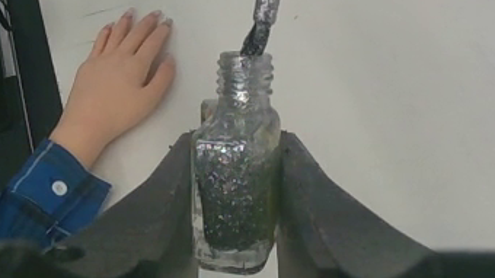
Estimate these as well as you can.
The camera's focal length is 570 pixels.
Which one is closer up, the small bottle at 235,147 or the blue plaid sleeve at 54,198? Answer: The small bottle.
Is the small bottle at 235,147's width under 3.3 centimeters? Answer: Yes.
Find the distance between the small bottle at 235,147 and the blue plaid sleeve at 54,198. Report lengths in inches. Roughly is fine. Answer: 15 inches.
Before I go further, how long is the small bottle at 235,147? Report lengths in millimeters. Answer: 46 millimeters.
